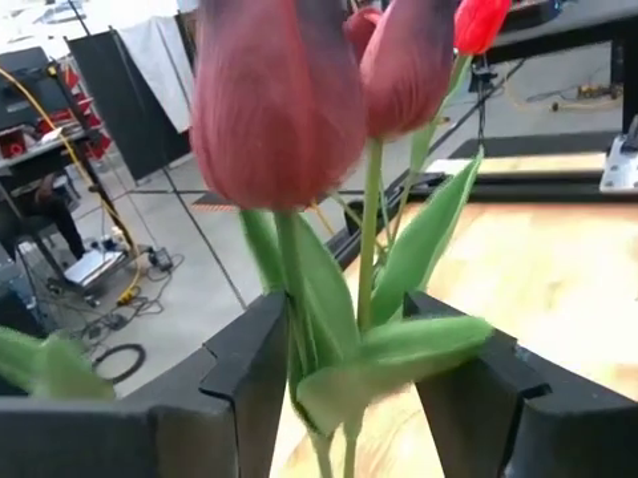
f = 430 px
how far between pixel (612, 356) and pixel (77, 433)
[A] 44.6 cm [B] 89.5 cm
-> A
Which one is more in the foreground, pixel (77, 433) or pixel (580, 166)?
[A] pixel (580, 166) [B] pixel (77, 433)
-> B
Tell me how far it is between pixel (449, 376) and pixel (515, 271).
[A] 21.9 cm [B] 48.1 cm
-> B
